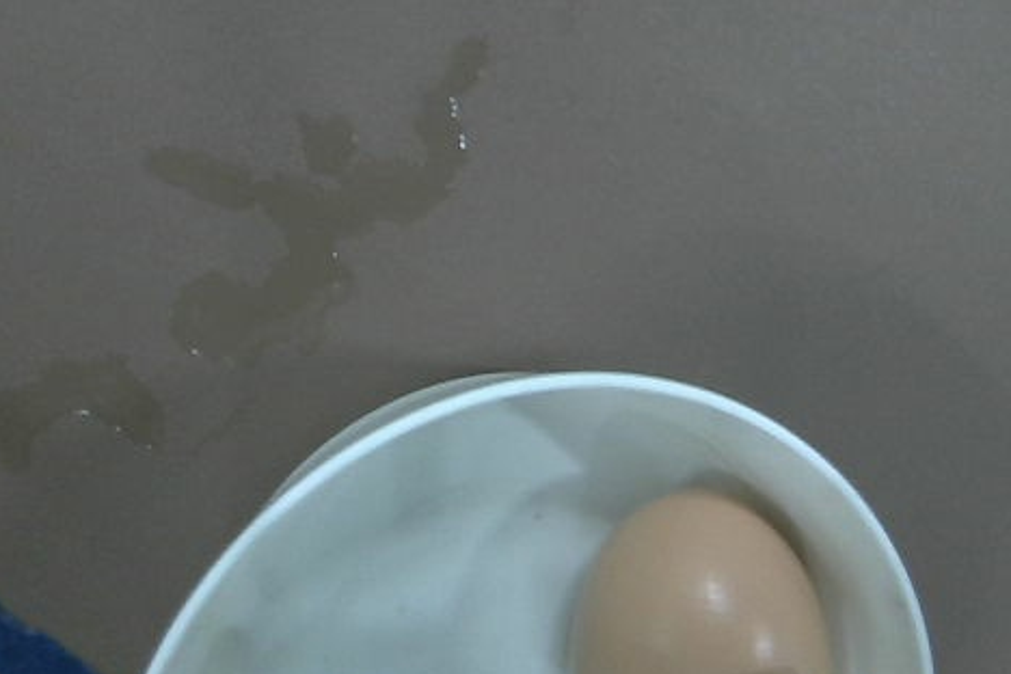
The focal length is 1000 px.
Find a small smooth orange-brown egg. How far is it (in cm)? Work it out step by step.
Position in the image: (696, 605)
Opposite edges: (584, 596), (815, 596)
Span in pixels = 815 - 584 = 231 px
Physical span ≈ 3.7 cm
Distance = focal length · physical span / span in pixels = 1000 · 3.7 / 231 = 16.0 cm
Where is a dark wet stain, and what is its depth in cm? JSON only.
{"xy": [96, 389], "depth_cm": 16.4}
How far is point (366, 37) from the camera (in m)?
0.170
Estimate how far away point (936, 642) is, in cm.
21.2
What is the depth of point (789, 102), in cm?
19.2
